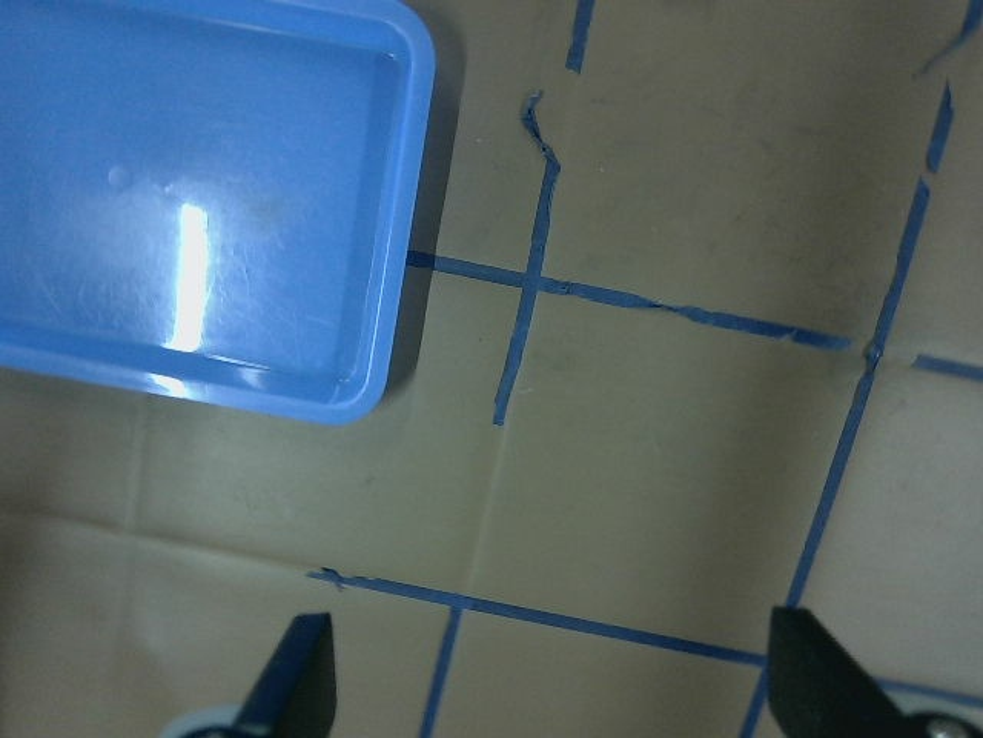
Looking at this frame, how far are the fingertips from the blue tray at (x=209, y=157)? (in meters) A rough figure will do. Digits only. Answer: 0.41
